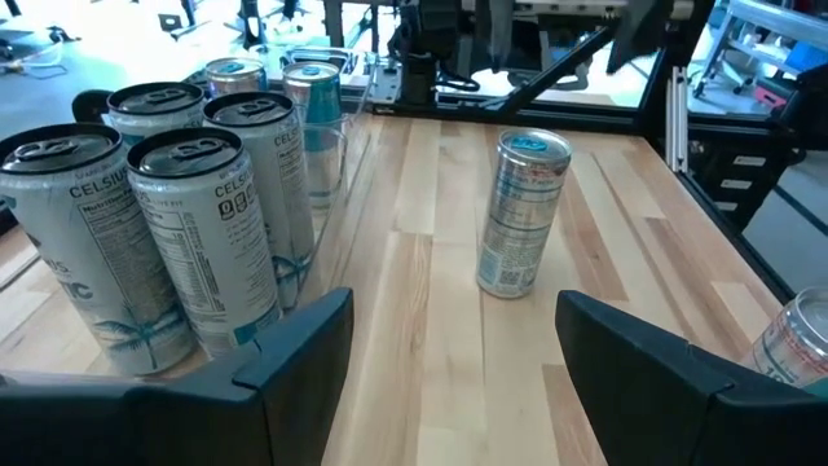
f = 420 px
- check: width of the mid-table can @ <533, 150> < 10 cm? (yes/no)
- yes
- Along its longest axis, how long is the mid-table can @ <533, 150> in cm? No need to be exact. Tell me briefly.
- Around 14 cm long.
